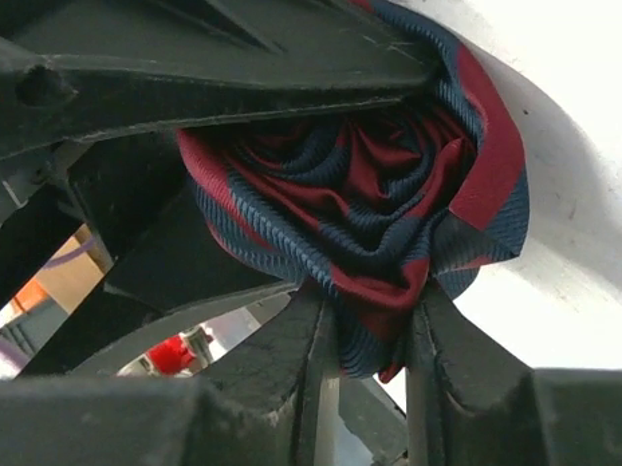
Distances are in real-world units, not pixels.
The point at (286, 133) and the point at (531, 335) sit about 9.8 centimetres from each other.
The point at (286, 133) has a depth from the camera of 14.1 centimetres.
The real-world distance between the point at (181, 62) and the point at (539, 176) is approximately 8.2 centimetres.
